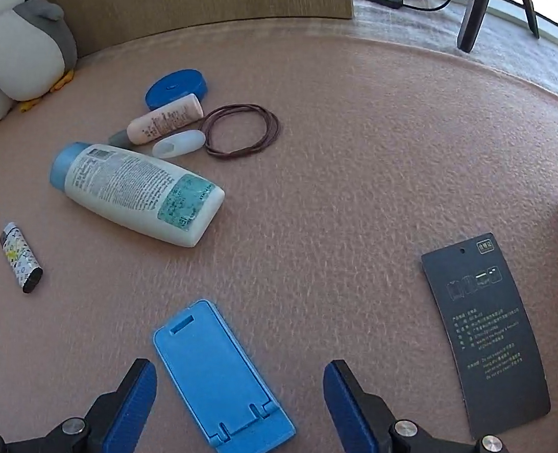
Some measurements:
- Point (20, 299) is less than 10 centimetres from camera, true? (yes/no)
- No
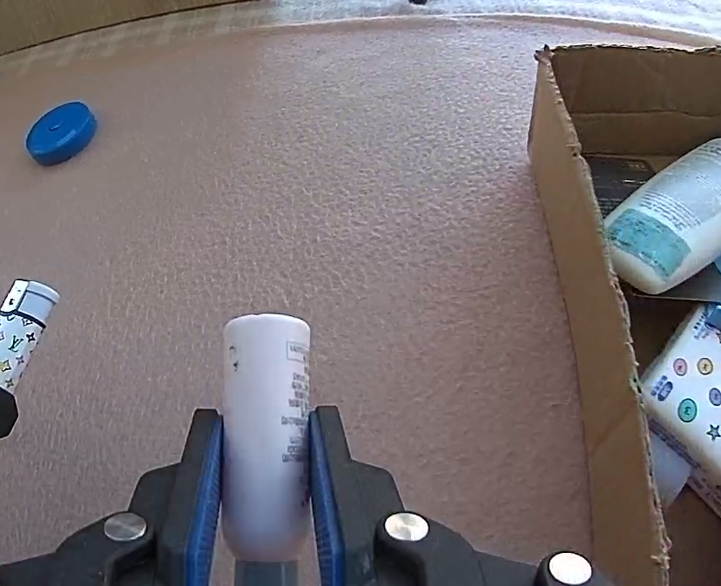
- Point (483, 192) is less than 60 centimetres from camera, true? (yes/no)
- Yes
